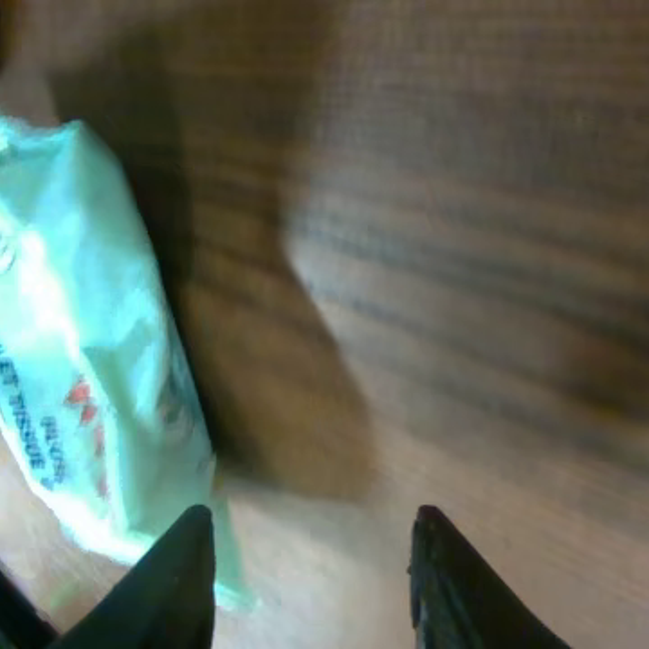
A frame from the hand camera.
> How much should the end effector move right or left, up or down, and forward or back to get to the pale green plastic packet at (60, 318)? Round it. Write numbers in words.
left two inches, up one inch, forward two inches
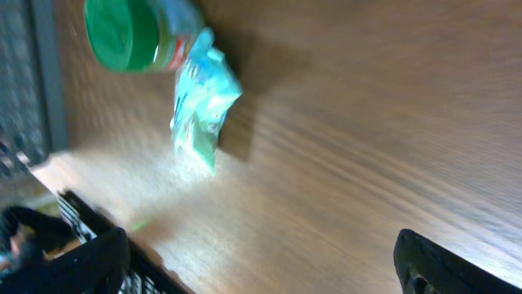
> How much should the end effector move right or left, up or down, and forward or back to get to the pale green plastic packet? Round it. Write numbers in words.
left two inches, up one inch, forward six inches
